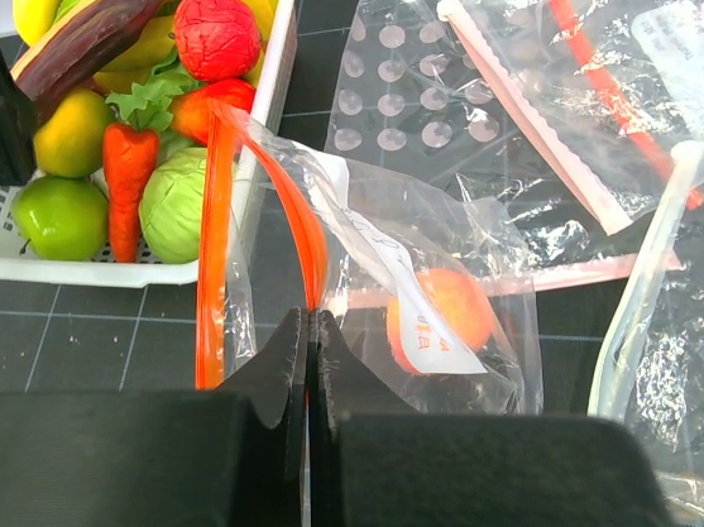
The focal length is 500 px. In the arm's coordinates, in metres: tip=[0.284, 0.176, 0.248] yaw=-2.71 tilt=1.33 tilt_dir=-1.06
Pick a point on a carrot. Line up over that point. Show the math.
Carrot: at (129, 149)
Spot straight below the gripper: (415, 426)
Error right in the image ≈ -0.181 m
Error up in the image ≈ 0.191 m
Image right, in the arm's axes = (cos(yaw), sin(yaw)) = (cos(-2.71), sin(-2.71)) = (-0.908, -0.418)
Image up, in the arm's axes = (-sin(yaw), cos(yaw)) = (0.418, -0.908)
Move = error right * image right + error up * image up = -0.181 * (-0.908, -0.418) + 0.191 * (0.418, -0.908) = (0.244, -0.098) m
Goal = tip + move = (0.284, 0.176) + (0.244, -0.098) = (0.528, 0.078) m
Length of the move = sqrt(0.244^2 + (-0.098)^2) = 0.263 m
Lined up already (within 0.02 m)? 0.263 >= 0.02, so no
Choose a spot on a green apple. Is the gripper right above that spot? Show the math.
Green apple: at (58, 212)
Spot straight below the gripper: (415, 426)
Error right in the image ≈ -0.259 m
Error up in the image ≈ 0.162 m
Image right, in the arm's axes = (cos(yaw), sin(yaw)) = (cos(-2.71), sin(-2.71)) = (-0.908, -0.418)
Image up, in the arm's axes = (-sin(yaw), cos(yaw)) = (0.418, -0.908)
Move = error right * image right + error up * image up = -0.259 * (-0.908, -0.418) + 0.162 * (0.418, -0.908) = (0.303, -0.039) m
Goal = tip + move = (0.284, 0.176) + (0.303, -0.039) = (0.587, 0.137) m
Length of the move = sqrt(0.303^2 + (-0.039)^2) = 0.305 m
Lined up (within 0.02 m)? 0.305 >= 0.02, so no
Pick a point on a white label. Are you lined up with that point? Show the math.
White label: at (671, 33)
Spot straight below the gripper: (415, 426)
Error right in the image ≈ 0.216 m
Error up in the image ≈ 0.264 m
Image right, in the arm's axes = (cos(yaw), sin(yaw)) = (cos(-2.71), sin(-2.71)) = (-0.908, -0.418)
Image up, in the arm's axes = (-sin(yaw), cos(yaw)) = (0.418, -0.908)
Move = error right * image right + error up * image up = 0.216 * (-0.908, -0.418) + 0.264 * (0.418, -0.908) = (-0.086, -0.330) m
Goal = tip + move = (0.284, 0.176) + (-0.086, -0.330) = (0.198, -0.154) m
Length of the move = sqrt((-0.086)^2 + (-0.330)^2) = 0.341 m
Lined up (within 0.02 m)? 0.341 >= 0.02, so no
